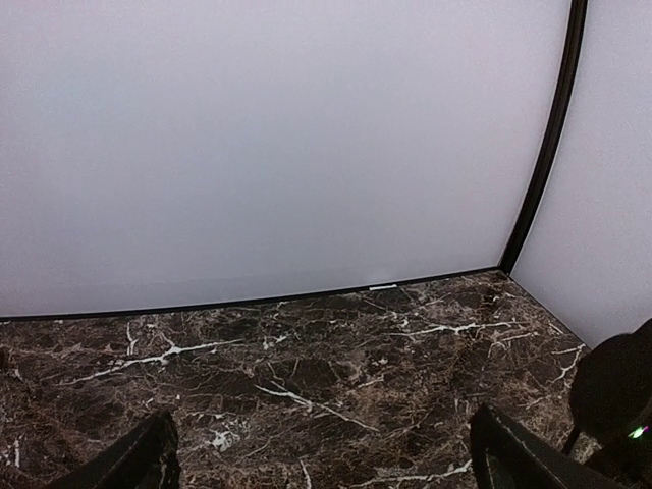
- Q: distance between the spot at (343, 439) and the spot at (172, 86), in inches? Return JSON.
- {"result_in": 19.7}
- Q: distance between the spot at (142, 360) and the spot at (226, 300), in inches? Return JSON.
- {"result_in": 7.9}
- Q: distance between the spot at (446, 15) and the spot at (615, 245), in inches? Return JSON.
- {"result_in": 22.9}
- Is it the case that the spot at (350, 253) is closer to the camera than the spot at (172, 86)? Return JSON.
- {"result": false}
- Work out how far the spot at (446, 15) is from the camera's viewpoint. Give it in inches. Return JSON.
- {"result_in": 18.6}
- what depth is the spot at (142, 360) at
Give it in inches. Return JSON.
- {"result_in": 17.1}
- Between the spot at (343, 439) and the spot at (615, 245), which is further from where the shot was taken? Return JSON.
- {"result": "spot at (615, 245)"}
